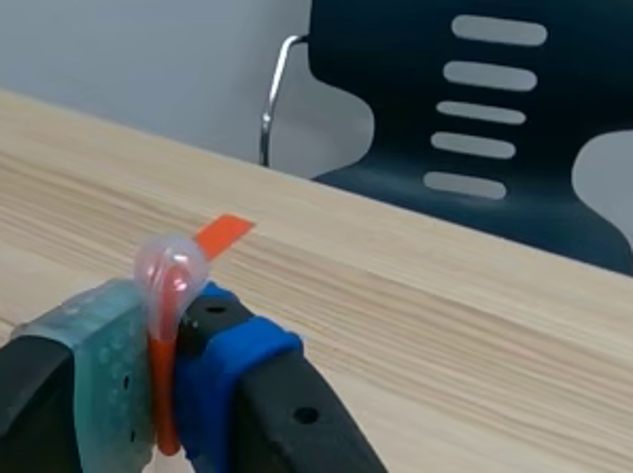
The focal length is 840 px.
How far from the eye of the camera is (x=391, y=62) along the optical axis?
1.03m

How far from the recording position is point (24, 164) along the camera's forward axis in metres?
0.48

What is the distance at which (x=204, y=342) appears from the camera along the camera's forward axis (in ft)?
0.35

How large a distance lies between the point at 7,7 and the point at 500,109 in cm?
62.4

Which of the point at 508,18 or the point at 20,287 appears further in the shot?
the point at 508,18

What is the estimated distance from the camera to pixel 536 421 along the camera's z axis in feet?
1.08

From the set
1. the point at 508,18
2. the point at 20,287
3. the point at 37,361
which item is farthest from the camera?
the point at 508,18

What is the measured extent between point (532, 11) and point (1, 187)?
714 mm

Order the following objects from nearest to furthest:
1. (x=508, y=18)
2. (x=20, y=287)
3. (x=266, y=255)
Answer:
(x=20, y=287)
(x=266, y=255)
(x=508, y=18)

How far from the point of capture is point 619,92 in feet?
3.25

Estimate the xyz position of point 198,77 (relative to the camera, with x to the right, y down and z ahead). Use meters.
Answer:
(-0.158, -0.209, 1.110)

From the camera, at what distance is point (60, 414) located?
0.09m

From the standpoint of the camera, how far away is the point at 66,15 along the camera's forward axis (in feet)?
3.41

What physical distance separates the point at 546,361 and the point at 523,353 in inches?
0.41

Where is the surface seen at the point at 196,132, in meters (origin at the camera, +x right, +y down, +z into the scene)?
(-0.167, -0.142, 1.150)

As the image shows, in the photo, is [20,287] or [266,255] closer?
[20,287]

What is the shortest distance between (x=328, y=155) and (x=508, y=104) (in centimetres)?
26.1

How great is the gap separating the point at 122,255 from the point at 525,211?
2.571 ft

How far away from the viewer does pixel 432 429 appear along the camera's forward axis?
1.048 feet

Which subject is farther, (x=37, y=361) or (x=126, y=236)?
(x=126, y=236)

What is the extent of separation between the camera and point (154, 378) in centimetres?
11.9

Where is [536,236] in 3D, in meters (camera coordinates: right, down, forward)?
(0.266, 0.002, 1.044)

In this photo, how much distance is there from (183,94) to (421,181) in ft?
1.11
